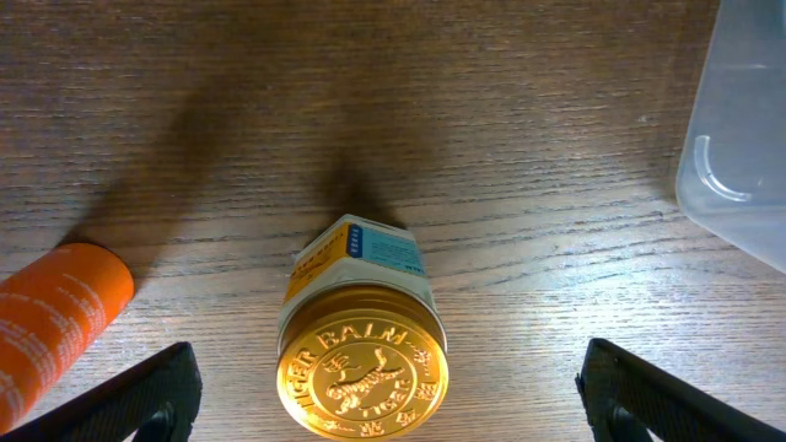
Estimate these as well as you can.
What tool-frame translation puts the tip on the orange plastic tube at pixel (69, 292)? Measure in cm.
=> Move 8.8 cm left, 0.7 cm up and 1.7 cm forward.
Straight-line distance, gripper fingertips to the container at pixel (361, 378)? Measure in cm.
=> It measures 1.0 cm.
